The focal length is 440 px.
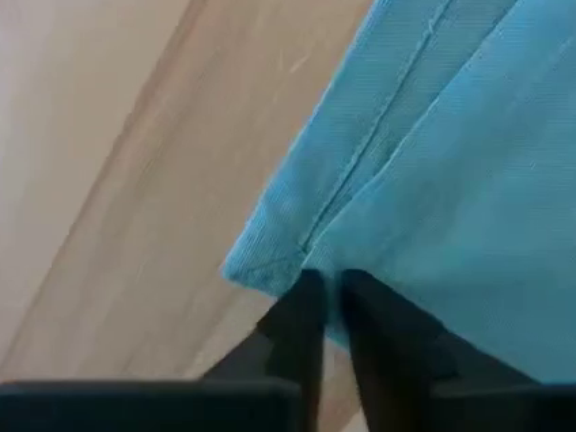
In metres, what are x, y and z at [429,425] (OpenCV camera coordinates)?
(0.017, 0.026, 0.053)

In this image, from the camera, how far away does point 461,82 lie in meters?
0.094

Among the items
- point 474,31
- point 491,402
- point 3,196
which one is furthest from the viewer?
point 3,196

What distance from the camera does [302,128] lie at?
99mm

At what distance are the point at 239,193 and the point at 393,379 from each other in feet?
0.184

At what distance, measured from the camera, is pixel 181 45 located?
0.096 metres

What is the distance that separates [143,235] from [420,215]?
0.068 meters

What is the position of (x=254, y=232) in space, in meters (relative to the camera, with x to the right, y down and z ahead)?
(-0.008, 0.004, 0.108)

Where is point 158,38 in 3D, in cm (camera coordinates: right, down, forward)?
(-2.8, -3.9, 9.6)

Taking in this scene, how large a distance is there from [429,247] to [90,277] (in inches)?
3.42

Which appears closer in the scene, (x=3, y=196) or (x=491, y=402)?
(x=491, y=402)

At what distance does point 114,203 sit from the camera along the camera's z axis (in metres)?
0.109

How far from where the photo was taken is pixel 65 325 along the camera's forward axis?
0.121m

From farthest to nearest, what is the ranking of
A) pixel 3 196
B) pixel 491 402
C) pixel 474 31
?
pixel 3 196 > pixel 474 31 > pixel 491 402

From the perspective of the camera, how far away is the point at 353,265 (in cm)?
10.8

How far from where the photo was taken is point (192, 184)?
105 mm

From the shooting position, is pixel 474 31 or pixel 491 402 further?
pixel 474 31

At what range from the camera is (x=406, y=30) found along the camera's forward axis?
92 millimetres

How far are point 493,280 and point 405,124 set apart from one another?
4.3 centimetres

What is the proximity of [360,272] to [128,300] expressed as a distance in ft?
0.202

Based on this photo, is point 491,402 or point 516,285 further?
point 516,285

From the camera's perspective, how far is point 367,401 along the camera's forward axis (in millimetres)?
81

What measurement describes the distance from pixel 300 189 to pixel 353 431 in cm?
7.1
